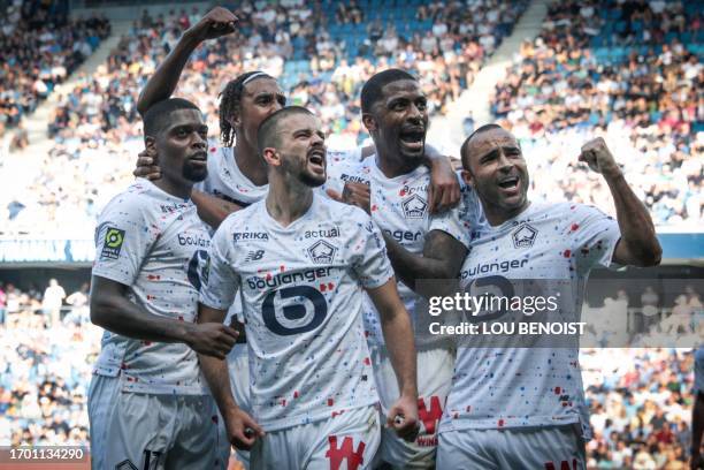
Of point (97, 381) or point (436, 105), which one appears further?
point (436, 105)

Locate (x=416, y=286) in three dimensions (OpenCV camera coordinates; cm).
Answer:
(30, 24, 452)

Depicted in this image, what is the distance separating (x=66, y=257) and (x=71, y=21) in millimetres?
9984

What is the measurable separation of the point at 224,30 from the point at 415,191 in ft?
4.34

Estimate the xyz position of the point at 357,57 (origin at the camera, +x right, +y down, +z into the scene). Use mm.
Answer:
(115, -3957, 21562)

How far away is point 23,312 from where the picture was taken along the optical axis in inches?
507

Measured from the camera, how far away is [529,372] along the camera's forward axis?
4.22 m

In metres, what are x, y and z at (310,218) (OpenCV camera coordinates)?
(-0.18, -0.07, 4.23)

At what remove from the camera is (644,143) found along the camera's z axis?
1708cm

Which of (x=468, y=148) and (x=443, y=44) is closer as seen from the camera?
(x=468, y=148)

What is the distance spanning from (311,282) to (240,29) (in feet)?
65.5

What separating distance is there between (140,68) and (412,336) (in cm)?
1950

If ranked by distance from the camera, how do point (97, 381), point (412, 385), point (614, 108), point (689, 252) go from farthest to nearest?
point (614, 108) > point (689, 252) > point (97, 381) > point (412, 385)

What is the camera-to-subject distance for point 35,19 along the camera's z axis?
2422cm

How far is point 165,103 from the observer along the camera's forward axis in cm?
498

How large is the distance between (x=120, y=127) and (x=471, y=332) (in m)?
17.1

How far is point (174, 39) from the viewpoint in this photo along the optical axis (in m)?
23.0

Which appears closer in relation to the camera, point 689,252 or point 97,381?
point 97,381

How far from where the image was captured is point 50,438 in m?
11.5

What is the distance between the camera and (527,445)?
13.7 ft

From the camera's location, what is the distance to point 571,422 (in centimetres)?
418

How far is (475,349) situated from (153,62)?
19.5 m

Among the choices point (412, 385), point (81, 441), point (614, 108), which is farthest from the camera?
point (614, 108)
